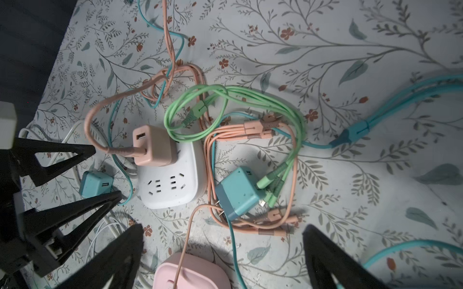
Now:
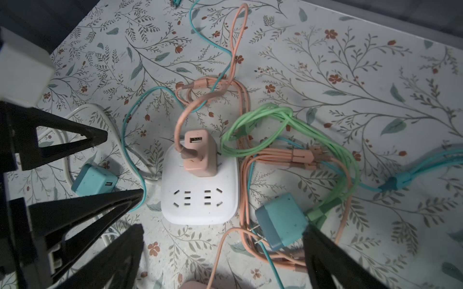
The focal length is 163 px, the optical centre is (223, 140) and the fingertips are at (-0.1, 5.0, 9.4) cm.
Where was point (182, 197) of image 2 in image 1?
[154, 186]
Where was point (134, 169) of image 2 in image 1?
[121, 169]
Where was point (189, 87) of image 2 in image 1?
[150, 83]
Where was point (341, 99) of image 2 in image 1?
[295, 55]
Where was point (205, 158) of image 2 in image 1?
[148, 150]
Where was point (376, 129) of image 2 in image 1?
[334, 79]
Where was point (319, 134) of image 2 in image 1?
[272, 100]
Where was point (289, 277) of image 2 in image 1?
[256, 240]
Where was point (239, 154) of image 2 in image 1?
[194, 138]
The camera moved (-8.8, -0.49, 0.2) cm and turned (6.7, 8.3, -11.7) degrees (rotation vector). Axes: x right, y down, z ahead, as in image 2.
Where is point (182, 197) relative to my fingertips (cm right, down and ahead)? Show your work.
Match in image 1: (154, 186)
Lens distortion: small
Without the rotation = (154, 186) rotated by (-6.7, -8.3, 11.7) degrees = (110, 192)
Shift in x = 110 − 182 = -72 px
Pixels from centre = 110 − 223 = -113 px
Depth = (focal length × move right − pixels from centre × move ahead) ÷ shift = (163 × (-8.8) − (-113) × 0.2) ÷ (-72) = (-1434.4 − (-22.6)) ÷ (-72) = -1411.8 ÷ (-72) = 19.6 cm
Right of the camera ≈ -4.9 cm
Down from the camera ≈ 6.4 cm
From the fingertips = (right, down, depth) − fingertips = (-4.9, 6.4, 19.6) − (-0.1, 5.0, 9.4) = (-4.8, 1.4, 10.2) cm
Between the fingers? no
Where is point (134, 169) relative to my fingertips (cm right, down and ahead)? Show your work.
Match in image 1: (121, 169)
Lens distortion: small
Without the rotation = (121, 169) rotated by (-6.7, -8.3, 11.7) degrees = (75, 166)
Shift in x = 75 − 134 = -59 px
Pixels from centre = 75 − 223 = -148 px
Depth = (focal length × move right − pixels from centre × move ahead) ÷ shift = (163 × (-8.8) − (-148) × 0.2) ÷ (-59) = (-1434.4 − (-29.6)) ÷ (-59) = -1404.8 ÷ (-59) = 23.8 cm
Right of the camera ≈ -13.0 cm
Down from the camera ≈ 4.0 cm
From the fingertips = (right, down, depth) − fingertips = (-13.0, 4.0, 23.8) − (-0.1, 5.0, 9.4) = (-12.9, -1.0, 14.4) cm
Between the fingers? no
